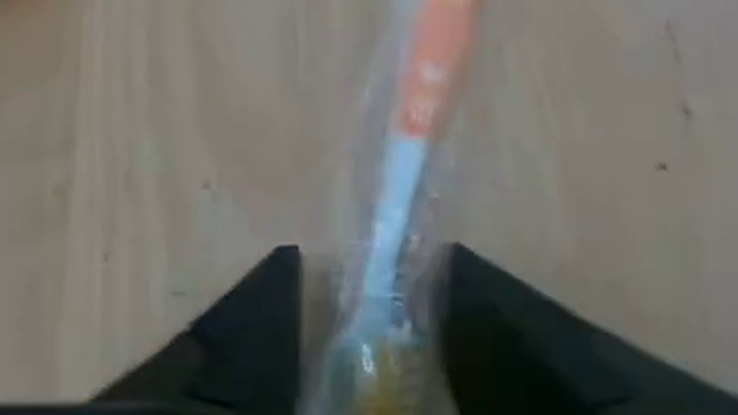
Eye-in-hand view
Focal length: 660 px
Query: What is the direct line distance between pixel column 575, row 117 and the orange-and-white toothbrush at column 430, row 47?
Result: Approximately 30 millimeters
Query: How far would I have to move to get from pixel column 456, row 87 to pixel column 597, row 101 in a straight line?
Result: Approximately 25 millimeters
Query: Tell me the distance between pixel column 275, row 69 and pixel column 372, row 184.
Result: Approximately 31 millimeters
